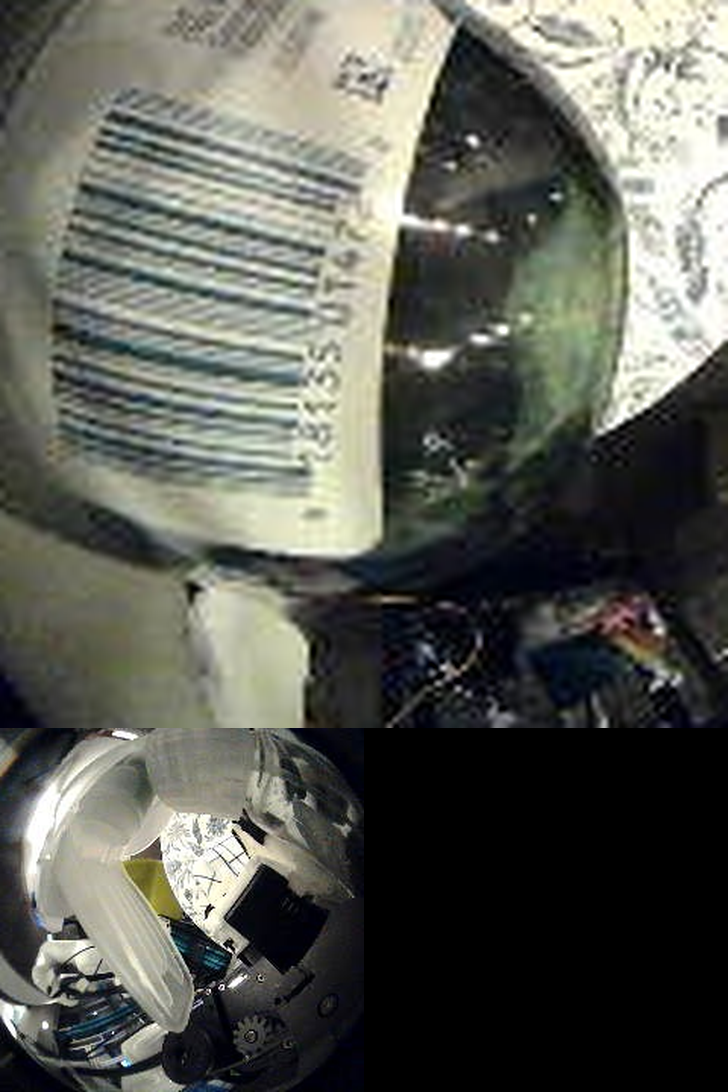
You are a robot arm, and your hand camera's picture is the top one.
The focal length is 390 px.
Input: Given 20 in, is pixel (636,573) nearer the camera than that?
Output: Nope.
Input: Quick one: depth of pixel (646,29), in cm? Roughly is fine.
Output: 20 cm.
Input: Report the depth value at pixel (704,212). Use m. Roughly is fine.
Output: 0.23 m.
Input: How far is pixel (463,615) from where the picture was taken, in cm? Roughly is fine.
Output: 103 cm.
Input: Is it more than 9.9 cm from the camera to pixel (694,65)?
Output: Yep.
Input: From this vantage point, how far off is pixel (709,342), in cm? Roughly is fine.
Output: 26 cm.
